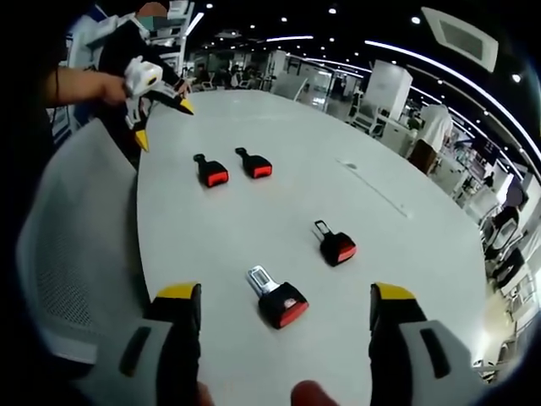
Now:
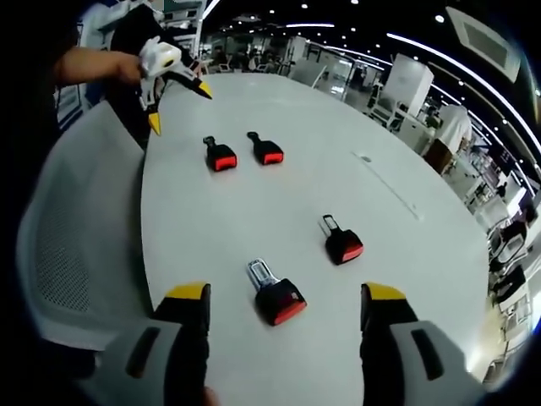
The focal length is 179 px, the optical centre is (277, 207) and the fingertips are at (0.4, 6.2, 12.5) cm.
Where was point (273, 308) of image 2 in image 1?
[277, 311]
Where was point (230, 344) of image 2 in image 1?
[237, 350]
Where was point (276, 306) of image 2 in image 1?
[280, 309]
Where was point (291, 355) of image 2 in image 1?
[298, 356]
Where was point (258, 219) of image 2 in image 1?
[253, 229]
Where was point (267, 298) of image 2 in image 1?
[270, 302]
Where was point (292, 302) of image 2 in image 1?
[294, 304]
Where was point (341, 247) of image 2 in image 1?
[336, 249]
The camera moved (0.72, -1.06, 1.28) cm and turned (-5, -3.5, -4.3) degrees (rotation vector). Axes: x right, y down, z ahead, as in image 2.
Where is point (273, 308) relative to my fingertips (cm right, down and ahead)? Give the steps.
Match in image 1: (277, 311)
Lens distortion: noticeable, but triangulation still works here
Without the rotation = (277, 311) rotated by (5, 3.5, 4.3) degrees = (281, 291)
Disparity in y = 291 - 308 = -17 px
Pixels from centre = 291 - 207 = 84 px
Depth = (focal length × move down - pixels from centre × move ahead) / disparity = (179 × (-1.06) - 84 × 1.28) / (-17) = (-189.74 - 107.52) / (-17) = -297.26 / (-17) = 17.5 cm
Right of the camera ≈ -0.4 cm
Down from the camera ≈ 11.0 cm
Offset = (right, down, depth) - fingertips = (-0.4, 11.0, 17.5) - (0.4, 6.2, 12.5) = (-0.8, 4.8, 5.0) cm
Between the fingers? no
